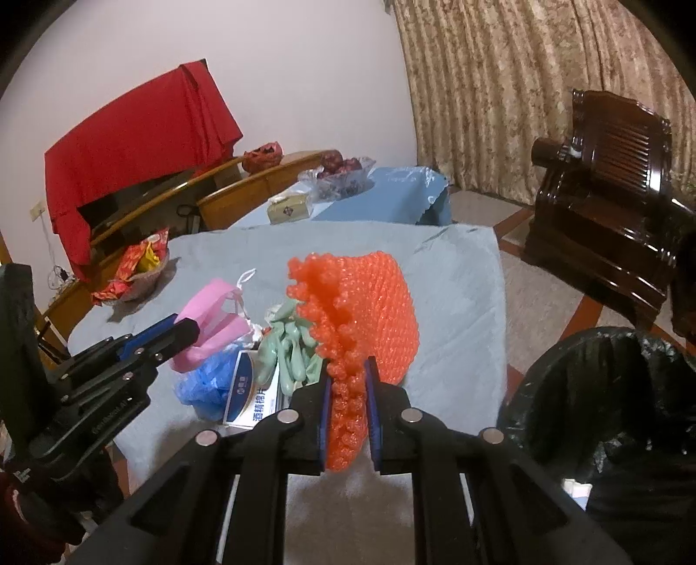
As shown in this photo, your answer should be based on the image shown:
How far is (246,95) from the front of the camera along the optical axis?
1320mm

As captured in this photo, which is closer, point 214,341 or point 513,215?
point 214,341

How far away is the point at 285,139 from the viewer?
1.639 metres

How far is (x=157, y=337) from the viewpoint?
0.135 m

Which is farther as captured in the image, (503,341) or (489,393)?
(503,341)

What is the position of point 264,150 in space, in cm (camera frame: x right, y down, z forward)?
(-49.1, -84.8, 133.1)

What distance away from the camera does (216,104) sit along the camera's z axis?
3.349 feet

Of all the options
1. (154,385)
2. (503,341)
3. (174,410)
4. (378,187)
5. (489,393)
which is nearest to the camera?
(489,393)

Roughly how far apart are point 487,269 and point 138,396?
1.367 feet

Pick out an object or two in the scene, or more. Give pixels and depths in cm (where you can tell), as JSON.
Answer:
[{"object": "mask", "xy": [213, 320], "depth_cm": 18.1}, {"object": "orange foam net", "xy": [370, 313]}, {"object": "black bag", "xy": [609, 413]}, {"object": "blue plastic bag", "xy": [209, 383], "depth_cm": 25.3}, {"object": "bench", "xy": [457, 304], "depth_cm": 33.4}]

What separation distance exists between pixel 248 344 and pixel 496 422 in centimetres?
28.4

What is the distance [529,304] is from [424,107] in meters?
2.049

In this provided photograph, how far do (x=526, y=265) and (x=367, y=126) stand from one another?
5.501 feet

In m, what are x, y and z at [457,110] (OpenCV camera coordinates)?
(0.908, -1.547, 1.687)

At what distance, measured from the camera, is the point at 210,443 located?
6.0cm

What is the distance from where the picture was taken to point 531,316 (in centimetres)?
87.9

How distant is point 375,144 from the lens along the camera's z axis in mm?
2045

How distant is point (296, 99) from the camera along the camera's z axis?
4.979 feet
